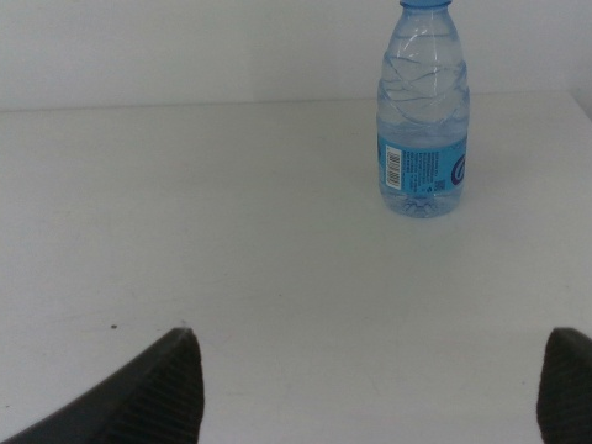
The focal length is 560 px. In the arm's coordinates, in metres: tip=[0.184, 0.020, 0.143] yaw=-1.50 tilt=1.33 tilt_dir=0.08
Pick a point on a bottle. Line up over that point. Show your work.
Bottle: pixel (422, 91)
Spot straight below the gripper: below the picture
Offset right in the picture ≈ 0.042 m
Offset up in the picture ≈ 0.269 m
Picture right, in the arm's axes = (cos(yaw), sin(yaw)) = (cos(-1.50), sin(-1.50)) = (0.071, -0.997)
Picture up, in the arm's axes = (-sin(yaw), cos(yaw)) = (0.997, 0.071)
Move = offset right × picture right + offset up × picture up = 0.042 × (0.071, -0.997) + 0.269 × (0.997, 0.071) = (0.271, -0.023) m
Target = tip + move = (0.184, 0.020) + (0.271, -0.023) = (0.455, -0.003) m
Length of the move = √(0.271² + (-0.023)²) = 0.272 m
Lined up before moving (within 0.02 m)? 0.272 ≥ 0.02, so no
